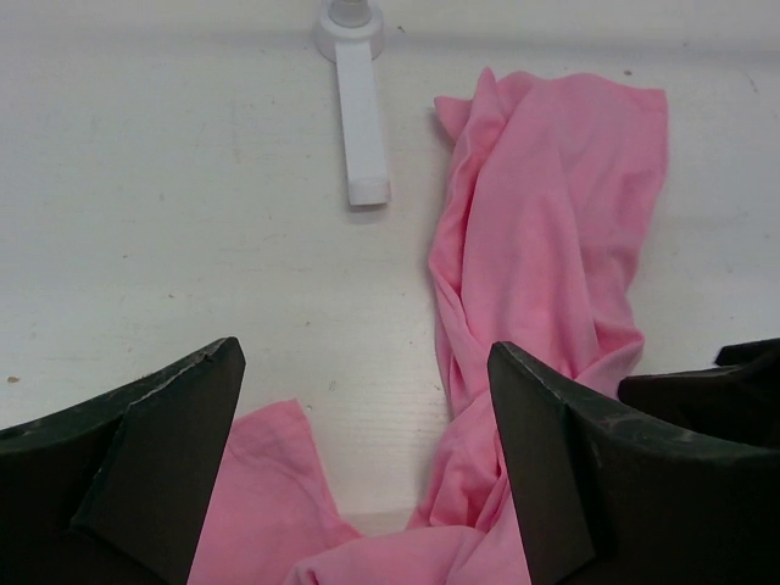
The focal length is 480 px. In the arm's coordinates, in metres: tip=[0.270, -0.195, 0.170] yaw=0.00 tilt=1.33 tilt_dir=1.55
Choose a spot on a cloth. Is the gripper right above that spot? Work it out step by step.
Cloth: at (558, 165)
Spot straight below the gripper: (352, 435)
Gap right in the picture ≈ 0.127 m
Gap up in the picture ≈ 0.162 m
Picture right, in the arm's axes = (cos(yaw), sin(yaw)) = (cos(0.00), sin(0.00)) = (1.000, 0.000)
Picture up, in the arm's axes = (-sin(yaw), cos(yaw)) = (0.000, 1.000)
Move = gap right * picture right + gap up * picture up = 0.127 * (1.000, 0.000) + 0.162 * (0.000, 1.000) = (0.127, 0.162) m
Target = tip + move = (0.270, -0.195) + (0.127, 0.162) = (0.397, -0.033) m
Length of the move = sqrt(0.127^2 + 0.162^2) = 0.206 m
Lined up (within 0.02 m)? 0.206 >= 0.02, so no
